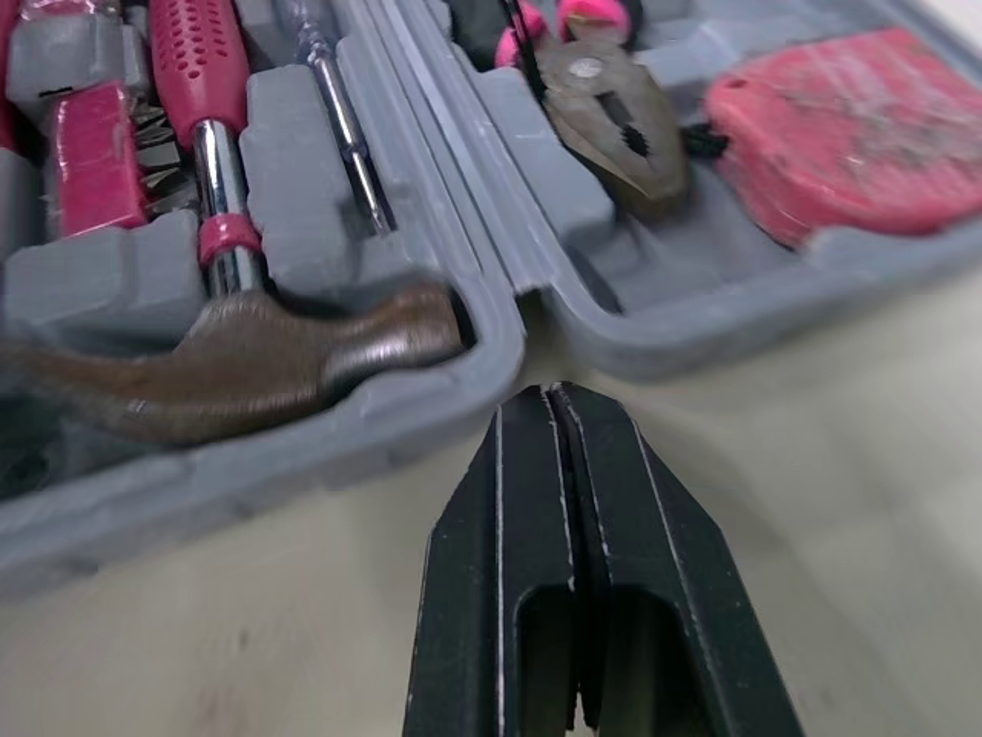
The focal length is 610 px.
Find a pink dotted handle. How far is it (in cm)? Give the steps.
Pixel: (200, 54)
Edge pixels: (155, 74), (247, 69)
Span in pixels = √((247 − 155)² + (74 − 69)²) = 92 px
True span ≈ 2.1 cm
Depth = focal length × true span ÷ span in pixels = 610 × 2.1 ÷ 92 = 13.9 cm
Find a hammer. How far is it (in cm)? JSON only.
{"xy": [253, 367], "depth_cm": 10.2}
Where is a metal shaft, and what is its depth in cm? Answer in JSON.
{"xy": [237, 269], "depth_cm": 11.4}
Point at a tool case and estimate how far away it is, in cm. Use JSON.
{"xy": [502, 218], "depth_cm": 11.9}
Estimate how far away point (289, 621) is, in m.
0.101
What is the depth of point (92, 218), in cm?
12.0
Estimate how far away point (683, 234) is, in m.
0.126
